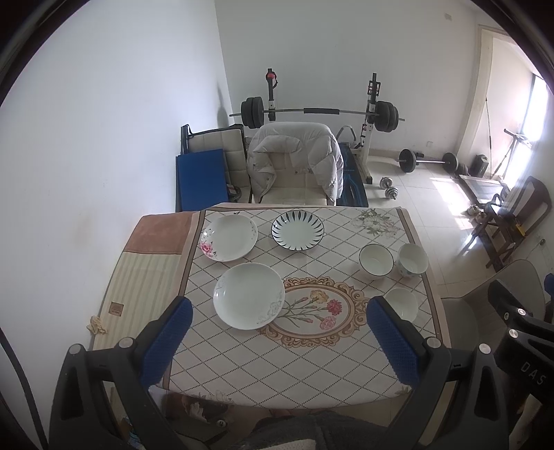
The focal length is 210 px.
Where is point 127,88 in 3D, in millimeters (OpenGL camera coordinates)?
(-668, 651, -586)

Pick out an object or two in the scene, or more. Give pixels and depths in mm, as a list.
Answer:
- flower-patterned bowl (413,259): 623 mm
- table (311,367): 458 mm
- plain white bowl (401,303): 536 mm
- white plate (249,295): 600 mm
- flower medallion (316,308): 562 mm
- white jacket (294,159): 1192 mm

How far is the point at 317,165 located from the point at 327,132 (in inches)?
8.13

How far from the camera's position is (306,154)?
3.792 feet

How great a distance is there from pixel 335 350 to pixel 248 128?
1.992 meters

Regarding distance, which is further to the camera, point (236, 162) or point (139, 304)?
point (236, 162)

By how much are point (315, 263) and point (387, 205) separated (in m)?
1.481

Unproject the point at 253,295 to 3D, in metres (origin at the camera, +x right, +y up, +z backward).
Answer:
(-0.072, -0.174, -0.599)

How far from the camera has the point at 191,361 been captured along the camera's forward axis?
47.6cm

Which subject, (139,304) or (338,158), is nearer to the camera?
(139,304)

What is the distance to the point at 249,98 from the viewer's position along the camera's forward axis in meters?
1.642

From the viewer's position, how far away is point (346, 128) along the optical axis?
2.012m

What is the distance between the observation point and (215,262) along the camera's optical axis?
680mm

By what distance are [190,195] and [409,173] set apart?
7.663 ft

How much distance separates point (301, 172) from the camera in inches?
49.79

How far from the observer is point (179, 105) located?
1.052 m

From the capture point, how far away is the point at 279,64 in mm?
1607
